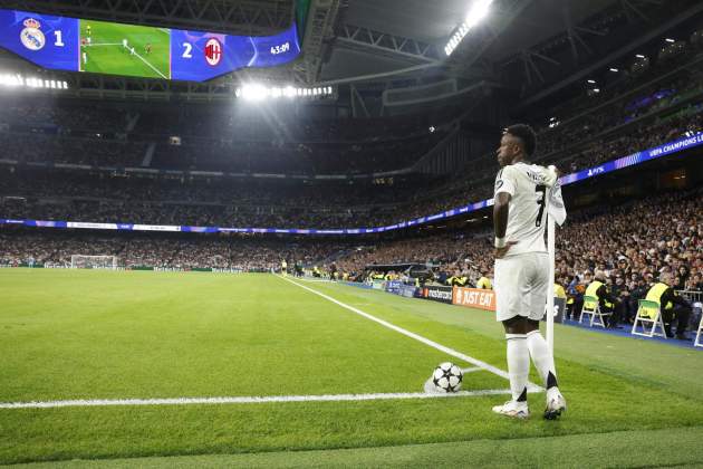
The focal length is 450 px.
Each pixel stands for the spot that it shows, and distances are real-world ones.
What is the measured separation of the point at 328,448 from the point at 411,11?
35.2 m

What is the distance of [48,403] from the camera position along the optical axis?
3.67 metres

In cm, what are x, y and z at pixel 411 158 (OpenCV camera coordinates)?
(875, -1120, 6544)

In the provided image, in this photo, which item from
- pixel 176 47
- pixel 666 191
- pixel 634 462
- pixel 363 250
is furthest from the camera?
pixel 363 250

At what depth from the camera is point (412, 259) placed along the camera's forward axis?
4556cm

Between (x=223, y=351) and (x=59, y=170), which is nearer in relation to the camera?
(x=223, y=351)

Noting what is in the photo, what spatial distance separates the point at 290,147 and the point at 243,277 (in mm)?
36570

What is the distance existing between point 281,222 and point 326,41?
3519 centimetres

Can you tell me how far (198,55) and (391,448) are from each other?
34.9 metres

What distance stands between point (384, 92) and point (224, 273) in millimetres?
31382

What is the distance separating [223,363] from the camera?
5430 mm

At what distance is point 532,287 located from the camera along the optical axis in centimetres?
369

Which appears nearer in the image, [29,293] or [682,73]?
[29,293]

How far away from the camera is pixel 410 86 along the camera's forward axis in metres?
57.1

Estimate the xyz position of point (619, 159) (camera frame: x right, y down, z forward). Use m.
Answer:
(15.14, -4.25, 25.20)

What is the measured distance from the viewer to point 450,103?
58.2m

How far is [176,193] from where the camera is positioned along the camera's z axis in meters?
66.7

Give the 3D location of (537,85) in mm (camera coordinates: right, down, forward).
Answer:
(19069, -15290, 45844)

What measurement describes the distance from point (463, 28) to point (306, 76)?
13357 millimetres

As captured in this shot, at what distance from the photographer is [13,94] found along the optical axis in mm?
61875

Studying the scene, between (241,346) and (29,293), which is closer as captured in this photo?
(241,346)

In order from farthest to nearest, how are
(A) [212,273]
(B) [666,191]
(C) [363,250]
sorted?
(C) [363,250], (A) [212,273], (B) [666,191]

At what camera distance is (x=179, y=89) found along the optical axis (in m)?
46.4
